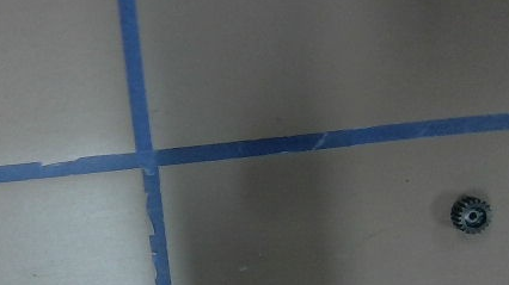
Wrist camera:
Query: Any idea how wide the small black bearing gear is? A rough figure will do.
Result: 24 mm
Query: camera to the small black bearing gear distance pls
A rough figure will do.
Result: 335 mm
